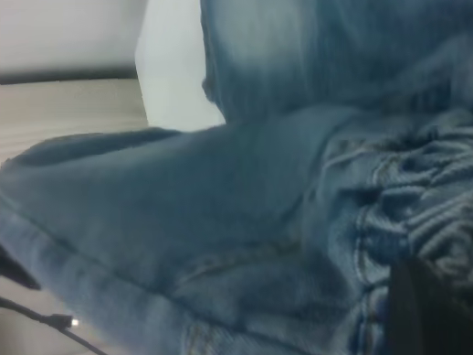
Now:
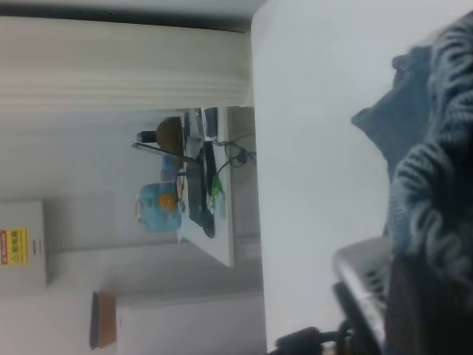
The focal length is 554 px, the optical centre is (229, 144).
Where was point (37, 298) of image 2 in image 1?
out of view
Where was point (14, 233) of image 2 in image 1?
out of view
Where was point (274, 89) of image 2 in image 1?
[156, 108]
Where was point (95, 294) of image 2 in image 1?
out of view
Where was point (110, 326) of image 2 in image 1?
out of view
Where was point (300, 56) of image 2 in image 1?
[165, 65]
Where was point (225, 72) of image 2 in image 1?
[120, 113]
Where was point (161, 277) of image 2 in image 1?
out of view
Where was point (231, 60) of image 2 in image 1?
[124, 102]
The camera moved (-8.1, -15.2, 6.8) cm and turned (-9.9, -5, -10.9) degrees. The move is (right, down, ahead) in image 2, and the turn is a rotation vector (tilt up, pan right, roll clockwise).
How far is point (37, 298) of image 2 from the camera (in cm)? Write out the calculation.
Match in image 1: out of view, so can't triangulate
Depth by eye ≈ 306.8 cm
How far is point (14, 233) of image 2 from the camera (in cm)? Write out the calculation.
Match in image 1: out of view, so can't triangulate
Depth by eye ≈ 306.9 cm
